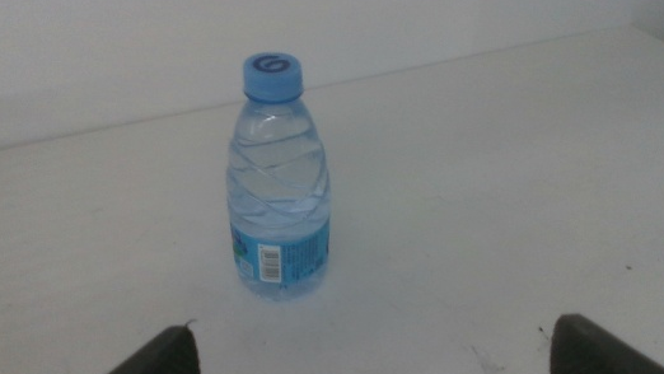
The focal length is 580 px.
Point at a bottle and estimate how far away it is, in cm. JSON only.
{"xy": [277, 188], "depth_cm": 33.5}
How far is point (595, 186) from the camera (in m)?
0.537
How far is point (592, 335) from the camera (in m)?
0.105
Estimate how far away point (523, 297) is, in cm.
42.7
